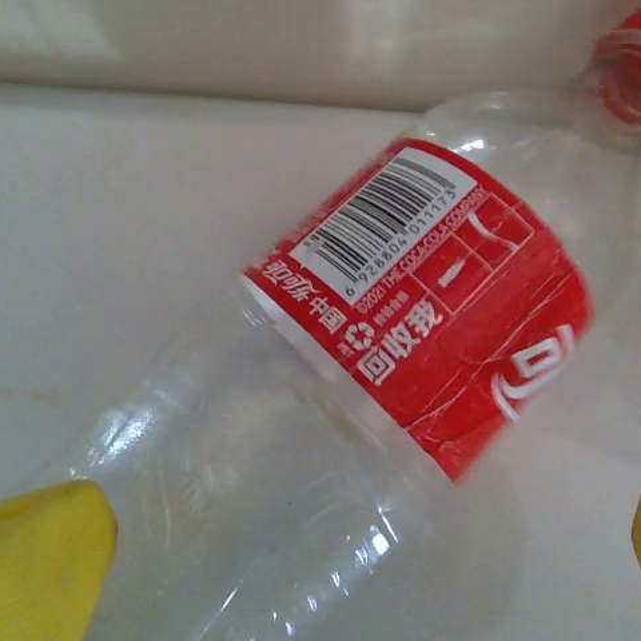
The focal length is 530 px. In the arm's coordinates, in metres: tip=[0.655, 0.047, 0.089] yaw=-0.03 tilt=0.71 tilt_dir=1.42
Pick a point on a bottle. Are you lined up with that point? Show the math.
Bottle: pixel (374, 399)
Spot straight below the gripper: (351, 496)
Error right in the picture ≈ -0.001 m
Error up in the picture ≈ 0.019 m
Picture right, in the arm's axes = (cos(yaw), sin(yaw)) = (cos(-0.03), sin(-0.03)) = (1.000, -0.030)
Picture up, in the arm's axes = (-sin(yaw), cos(yaw)) = (0.030, 1.000)
Move = error right × picture right + error up × picture up = -0.001 × (1.000, -0.030) + 0.019 × (0.030, 1.000) = (0.000, 0.019) m
New position = tip + move = (0.655, 0.047) + (0.000, 0.019) = (0.655, 0.066) m
Distance to move = √(0.000² + 0.019²) = 0.019 m
Lined up (within 0.02 m)? 0.019 < 0.02, so yes
